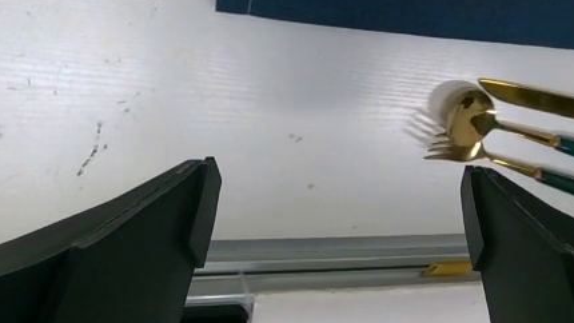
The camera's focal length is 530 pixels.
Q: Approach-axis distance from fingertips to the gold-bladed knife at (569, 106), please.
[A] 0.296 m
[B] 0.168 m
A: B
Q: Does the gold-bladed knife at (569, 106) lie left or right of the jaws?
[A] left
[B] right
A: B
